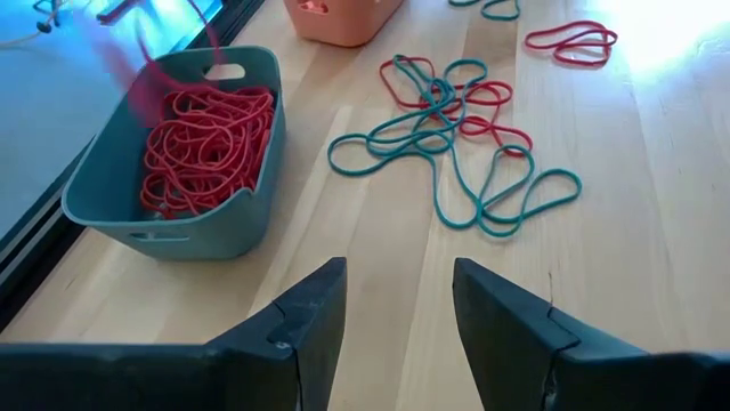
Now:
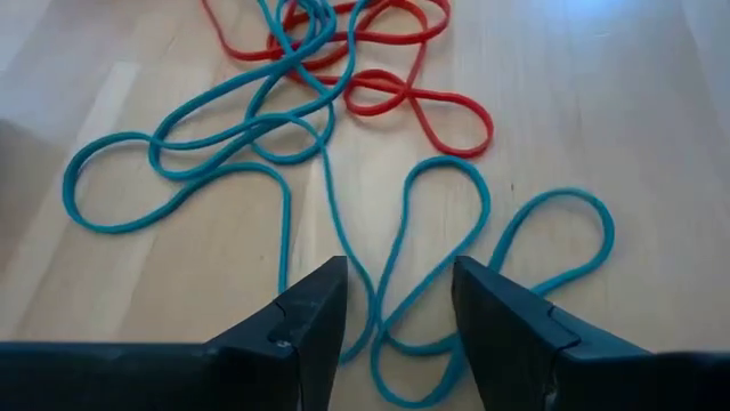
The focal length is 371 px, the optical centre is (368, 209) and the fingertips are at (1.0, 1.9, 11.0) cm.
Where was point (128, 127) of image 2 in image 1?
[354, 131]
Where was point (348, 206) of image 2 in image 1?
[463, 171]
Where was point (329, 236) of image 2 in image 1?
[454, 182]
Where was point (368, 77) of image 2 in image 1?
[471, 118]
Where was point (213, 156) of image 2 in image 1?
[397, 147]
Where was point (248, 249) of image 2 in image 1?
[416, 185]
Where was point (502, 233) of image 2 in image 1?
[531, 183]
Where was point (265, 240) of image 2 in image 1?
[424, 182]
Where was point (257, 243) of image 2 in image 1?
[420, 183]
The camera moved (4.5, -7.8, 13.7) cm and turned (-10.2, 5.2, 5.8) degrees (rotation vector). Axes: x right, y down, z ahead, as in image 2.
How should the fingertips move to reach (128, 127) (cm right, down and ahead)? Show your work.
In image 1: (354, 131)
Lens distortion: small
With the camera's turn undone = (354, 131) rotated by (10.2, -5.2, -5.8) degrees = (306, 61)
Disparity in x = 306 - 128 = 178 px
Pixels from centre = 306 - 368 = -62 px
Depth = (focal length * move right - pixels from centre * move ahead) / disparity = (371 * 4.5 - (-62) * 13.7) / 178 = (1669.5 - (-849.4)) / 178 = 2518.9 / 178 = 14.2 cm
Right of the camera = (x - centre x) * depth / focal length = (128 - 368) * 14.2 / 371 = -9.2 cm
Down from the camera = (y - centre y) * depth / focal length = (127 - 209) * 14.2 / 371 = -3.1 cm
From the fingertips = (right, down, depth) - fingertips = (-9.2, -3.1, 14.2) - (1.0, 1.9, 11.0) = (-10.2, -5.0, 3.2) cm
Between the fingers? no
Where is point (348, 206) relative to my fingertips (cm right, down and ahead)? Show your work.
In image 1: (463, 171)
Lens distortion: small
With the camera's turn undone = (463, 171) rotated by (10.2, -5.2, -5.8) degrees = (423, 96)
Disparity in y = 96 - 206 = -110 px
Pixels from centre = 96 - 209 = -113 px
Depth = (focal length * move down - pixels from centre * move ahead) / disparity = (371 * (-7.8) - (-113) * 13.7) / (-110) = (-2893.8 - (-1548.1)) / (-110) = -1345.7 / (-110) = 12.2 cm
Right of the camera = (x - centre x) * depth / focal length = (348 - 368) * 12.2 / 371 = -0.7 cm
Down from the camera = (y - centre y) * depth / focal length = (206 - 209) * 12.2 / 371 = -0.1 cm
From the fingertips = (right, down, depth) - fingertips = (-0.7, -0.1, 12.2) - (1.0, 1.9, 11.0) = (-1.7, -2.0, 1.2) cm
Between the fingers? no
